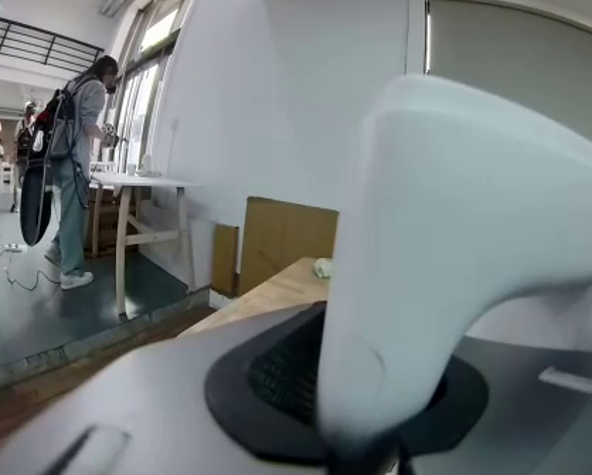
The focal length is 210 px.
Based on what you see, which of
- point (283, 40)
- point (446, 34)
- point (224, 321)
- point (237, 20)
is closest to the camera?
point (224, 321)

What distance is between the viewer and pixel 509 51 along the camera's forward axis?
0.57 metres

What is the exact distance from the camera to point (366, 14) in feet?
2.70

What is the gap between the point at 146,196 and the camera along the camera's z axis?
205.5 centimetres

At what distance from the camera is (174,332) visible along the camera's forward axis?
1234mm

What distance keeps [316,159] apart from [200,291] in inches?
48.04

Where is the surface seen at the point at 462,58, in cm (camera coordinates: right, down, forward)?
(94.0, -103.8, 73.6)

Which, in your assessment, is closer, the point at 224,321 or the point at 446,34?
the point at 224,321

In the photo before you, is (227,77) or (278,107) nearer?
(278,107)

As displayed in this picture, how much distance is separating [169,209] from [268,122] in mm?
1160

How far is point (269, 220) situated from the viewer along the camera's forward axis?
1.32 meters

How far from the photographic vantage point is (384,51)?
83.5 centimetres

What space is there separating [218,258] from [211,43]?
187.2 cm

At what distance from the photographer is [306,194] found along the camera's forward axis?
120.9 cm

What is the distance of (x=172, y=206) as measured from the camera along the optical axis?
188.8cm

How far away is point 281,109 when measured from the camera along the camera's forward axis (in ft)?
3.94

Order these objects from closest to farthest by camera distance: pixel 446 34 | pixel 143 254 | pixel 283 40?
pixel 446 34
pixel 283 40
pixel 143 254

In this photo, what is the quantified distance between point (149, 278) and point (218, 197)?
873 millimetres

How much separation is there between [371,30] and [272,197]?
1.20 m

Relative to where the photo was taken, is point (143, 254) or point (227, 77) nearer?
point (227, 77)

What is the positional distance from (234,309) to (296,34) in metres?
1.61

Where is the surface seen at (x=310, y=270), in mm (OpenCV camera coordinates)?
(67, 154, 1007)

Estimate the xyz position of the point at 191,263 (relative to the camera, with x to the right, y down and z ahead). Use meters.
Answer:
(-0.722, 0.186, 1.474)
